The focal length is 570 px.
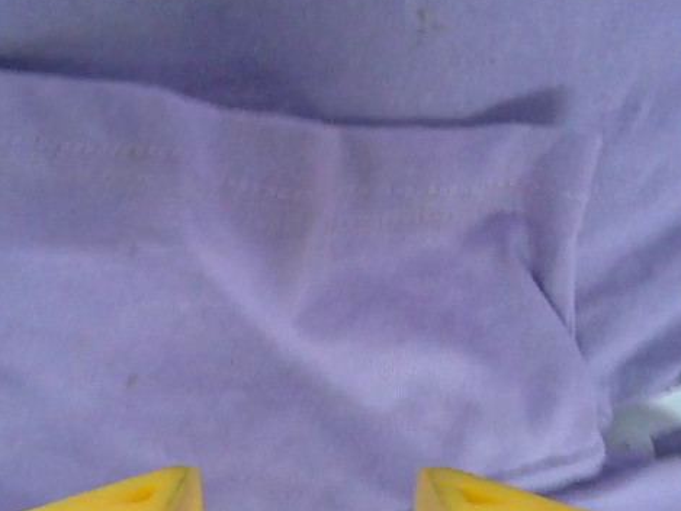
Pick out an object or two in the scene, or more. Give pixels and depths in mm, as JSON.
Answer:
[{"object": "shirt", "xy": [272, 296], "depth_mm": 144}]

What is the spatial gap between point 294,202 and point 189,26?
46 millimetres

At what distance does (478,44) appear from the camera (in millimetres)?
138

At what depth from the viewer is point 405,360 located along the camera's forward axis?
15.3 centimetres

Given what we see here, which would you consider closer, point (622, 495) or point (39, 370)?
point (39, 370)

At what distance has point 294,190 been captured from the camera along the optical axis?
13.9cm

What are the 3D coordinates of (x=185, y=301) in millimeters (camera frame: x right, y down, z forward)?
(-39, 11, 141)

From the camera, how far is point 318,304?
5.74 inches

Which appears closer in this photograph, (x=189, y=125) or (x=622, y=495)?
(x=189, y=125)

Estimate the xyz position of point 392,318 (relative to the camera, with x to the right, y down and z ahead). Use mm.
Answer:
(13, 17, 150)

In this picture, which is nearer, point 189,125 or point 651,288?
point 189,125

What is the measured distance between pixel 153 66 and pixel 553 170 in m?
0.100

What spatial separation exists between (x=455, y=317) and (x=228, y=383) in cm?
6.2

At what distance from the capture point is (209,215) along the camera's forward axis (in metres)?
0.137

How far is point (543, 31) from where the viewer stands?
0.457 ft

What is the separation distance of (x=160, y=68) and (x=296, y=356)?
0.254 feet

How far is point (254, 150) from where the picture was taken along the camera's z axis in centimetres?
13.6

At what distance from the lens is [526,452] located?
164 mm
